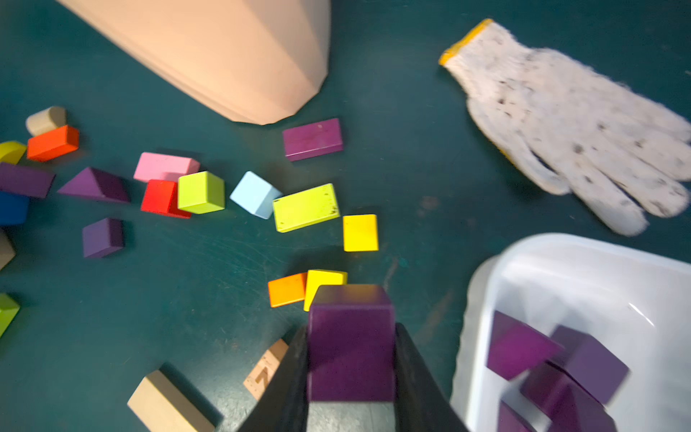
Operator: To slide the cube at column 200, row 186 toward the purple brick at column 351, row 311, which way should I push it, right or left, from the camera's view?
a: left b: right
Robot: b
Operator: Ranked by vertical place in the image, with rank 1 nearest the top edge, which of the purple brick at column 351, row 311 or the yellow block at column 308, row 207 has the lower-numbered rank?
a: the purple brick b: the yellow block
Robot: b
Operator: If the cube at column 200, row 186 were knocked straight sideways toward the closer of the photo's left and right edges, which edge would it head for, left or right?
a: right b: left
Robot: b
